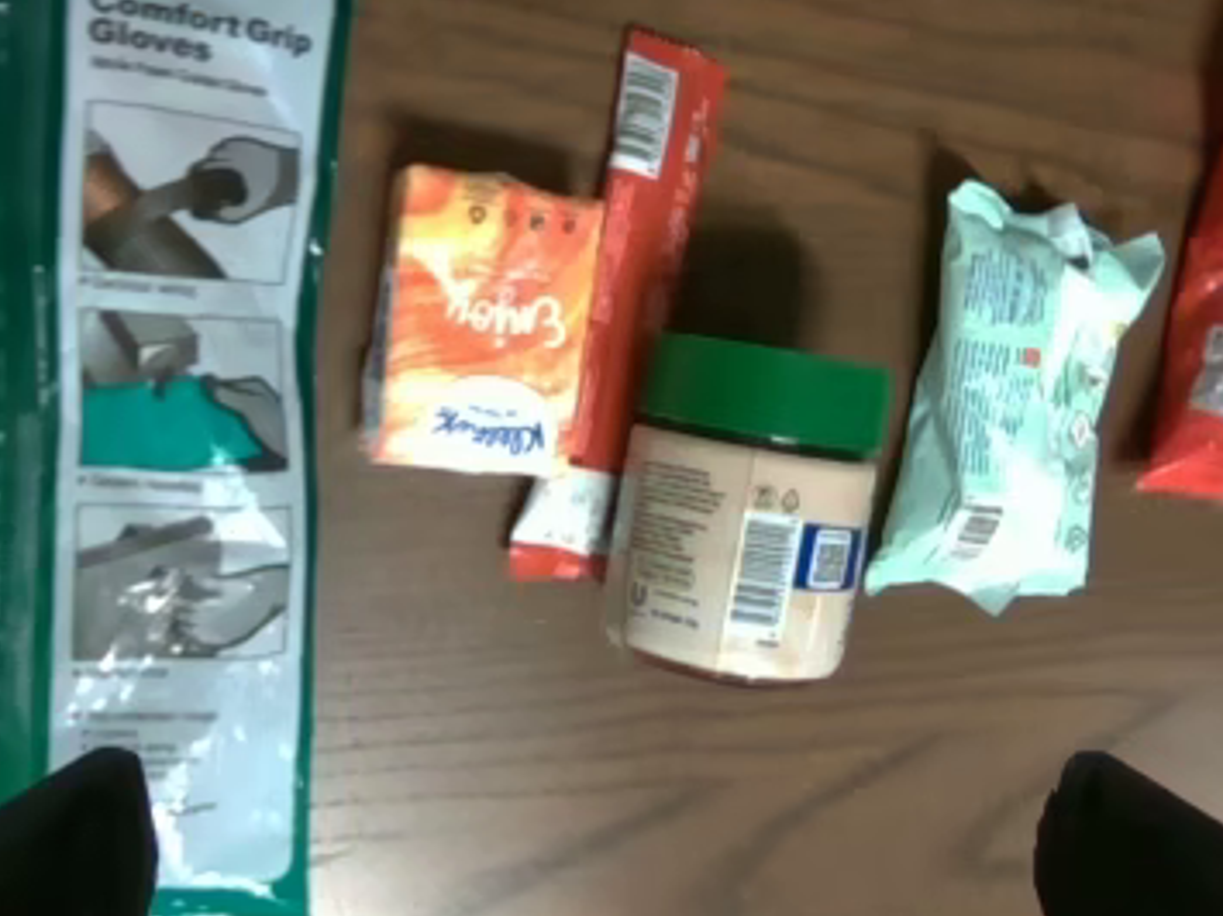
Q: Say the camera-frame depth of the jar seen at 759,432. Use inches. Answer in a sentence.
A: The distance from the camera to the jar seen at 759,432 is 10.7 in.
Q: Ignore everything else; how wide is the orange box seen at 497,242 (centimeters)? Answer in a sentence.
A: To fit around the orange box seen at 497,242, the fingers should spread 5.2 cm.
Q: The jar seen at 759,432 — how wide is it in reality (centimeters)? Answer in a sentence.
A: Edge to edge, the jar seen at 759,432 spans 6.2 cm.
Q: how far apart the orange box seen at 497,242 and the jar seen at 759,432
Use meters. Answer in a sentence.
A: A string stretched from the orange box seen at 497,242 to the jar seen at 759,432 would measure 0.080 m.
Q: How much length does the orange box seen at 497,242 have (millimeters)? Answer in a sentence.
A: The longest measurement of the orange box seen at 497,242 is around 74 mm.
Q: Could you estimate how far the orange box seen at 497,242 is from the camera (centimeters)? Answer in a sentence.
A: The distance from the camera to the orange box seen at 497,242 is 28.1 cm.
